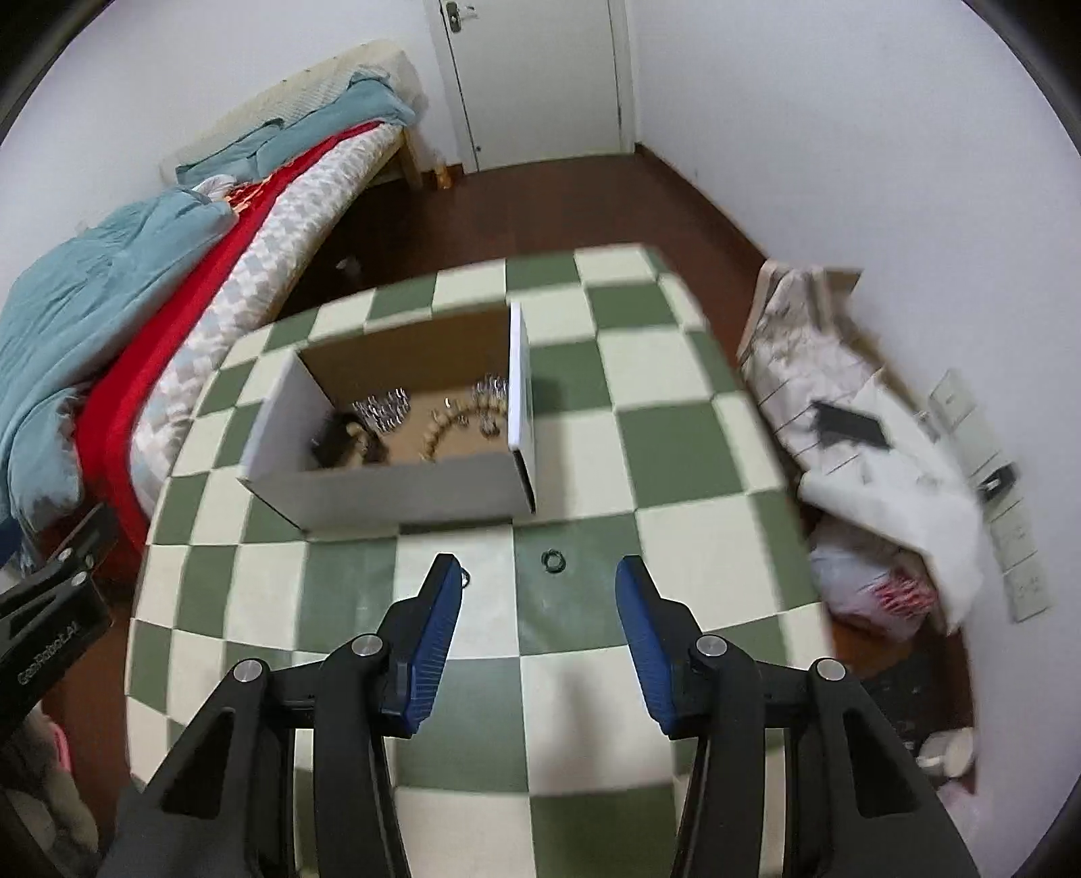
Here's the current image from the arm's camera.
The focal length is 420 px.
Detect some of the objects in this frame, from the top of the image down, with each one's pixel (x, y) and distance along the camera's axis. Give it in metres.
- beaded bracelet: [485, 404]; 0.297 m
- silver chain: [386, 412]; 0.307 m
- white cardboard box: [471, 476]; 0.211 m
- silver ring: [553, 561]; 0.235 m

